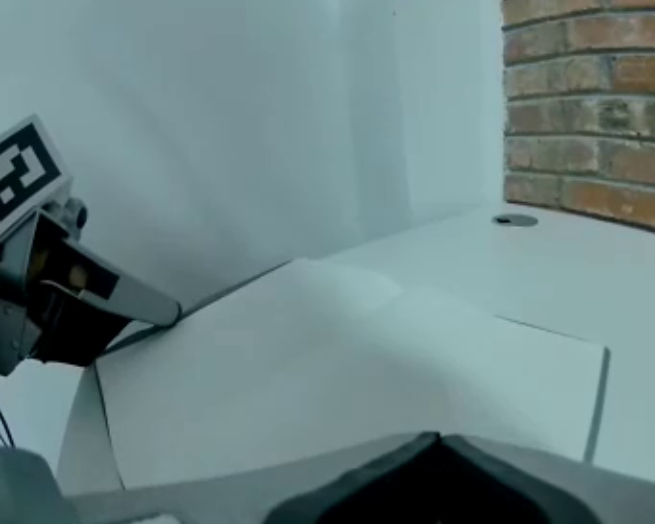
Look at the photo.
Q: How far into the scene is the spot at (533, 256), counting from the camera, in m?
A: 0.242 m
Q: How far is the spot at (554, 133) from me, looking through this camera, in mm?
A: 327 mm
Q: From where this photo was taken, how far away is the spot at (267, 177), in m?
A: 0.490 m
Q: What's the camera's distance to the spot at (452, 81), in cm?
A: 36.9 cm
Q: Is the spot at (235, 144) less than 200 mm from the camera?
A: No
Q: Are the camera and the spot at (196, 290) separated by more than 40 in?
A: No
